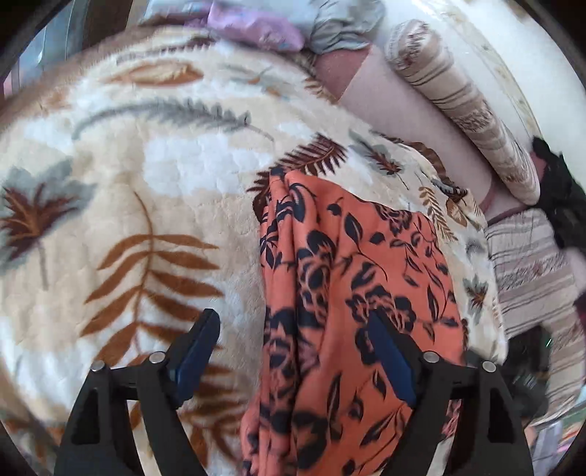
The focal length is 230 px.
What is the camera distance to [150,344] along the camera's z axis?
104 millimetres

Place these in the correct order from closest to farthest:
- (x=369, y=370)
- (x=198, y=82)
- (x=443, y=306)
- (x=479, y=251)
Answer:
1. (x=369, y=370)
2. (x=443, y=306)
3. (x=198, y=82)
4. (x=479, y=251)

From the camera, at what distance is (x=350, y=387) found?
0.113 meters

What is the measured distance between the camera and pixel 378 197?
1.003 ft

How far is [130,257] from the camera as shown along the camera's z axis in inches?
4.61

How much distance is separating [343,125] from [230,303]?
382 mm

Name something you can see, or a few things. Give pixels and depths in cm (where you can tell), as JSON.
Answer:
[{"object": "striped bolster", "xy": [461, 106]}, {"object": "orange flowered garment", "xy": [351, 293], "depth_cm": 14.3}, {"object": "leaf-print blanket", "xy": [146, 182], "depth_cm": 14.8}]

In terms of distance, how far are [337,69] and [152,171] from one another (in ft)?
1.652

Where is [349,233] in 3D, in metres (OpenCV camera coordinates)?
(0.044, -0.014, 0.167)

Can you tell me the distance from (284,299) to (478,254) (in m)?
0.641

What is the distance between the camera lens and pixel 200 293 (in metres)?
0.137

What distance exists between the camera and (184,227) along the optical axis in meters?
0.151

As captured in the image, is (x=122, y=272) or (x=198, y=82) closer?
(x=122, y=272)

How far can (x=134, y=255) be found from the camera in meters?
0.119

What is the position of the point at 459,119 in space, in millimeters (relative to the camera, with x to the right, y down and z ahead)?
(442, -350, 390)

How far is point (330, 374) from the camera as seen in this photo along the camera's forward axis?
0.353 feet

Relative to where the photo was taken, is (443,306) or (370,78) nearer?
(443,306)
